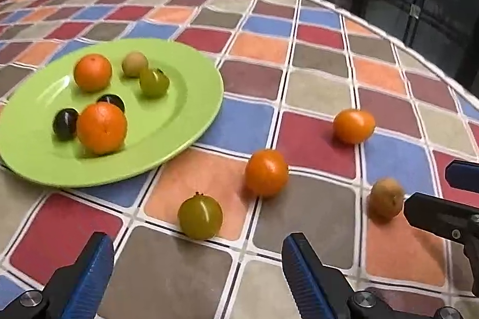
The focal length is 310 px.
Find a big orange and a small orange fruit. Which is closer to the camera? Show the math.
Big orange: pixel (92, 71), depth: about 28.8 cm
Small orange fruit: pixel (100, 124), depth: about 22.2 cm
Compare the depths: 22.2 < 28.8
Closer: small orange fruit
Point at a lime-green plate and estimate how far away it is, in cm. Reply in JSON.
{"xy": [163, 126], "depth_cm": 25.9}
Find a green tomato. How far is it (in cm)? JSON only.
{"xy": [154, 82], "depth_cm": 27.9}
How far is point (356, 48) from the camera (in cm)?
37.1
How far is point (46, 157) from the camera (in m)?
0.235
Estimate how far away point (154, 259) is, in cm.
18.7
